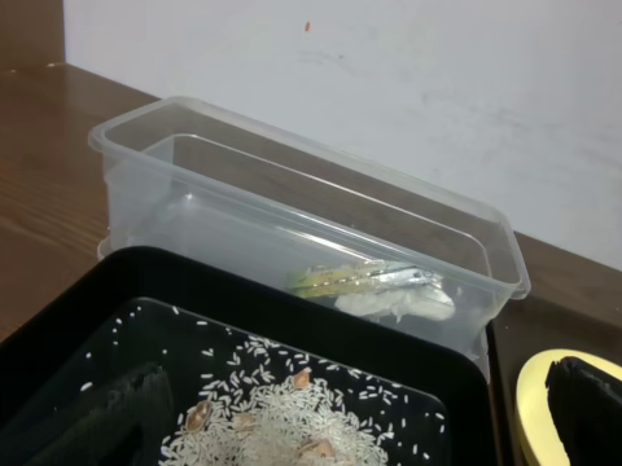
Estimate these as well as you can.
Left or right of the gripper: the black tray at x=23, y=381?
left
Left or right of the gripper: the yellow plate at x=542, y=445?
right
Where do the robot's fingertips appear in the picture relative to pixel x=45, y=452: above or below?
above
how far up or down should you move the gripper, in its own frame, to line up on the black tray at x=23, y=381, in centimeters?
8.9 down
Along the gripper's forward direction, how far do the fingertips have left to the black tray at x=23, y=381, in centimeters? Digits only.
8.7
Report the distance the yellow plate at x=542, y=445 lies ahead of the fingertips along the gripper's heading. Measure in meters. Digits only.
0.131
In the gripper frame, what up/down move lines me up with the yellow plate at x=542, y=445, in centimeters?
19.5 down
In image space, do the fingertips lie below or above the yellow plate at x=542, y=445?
above
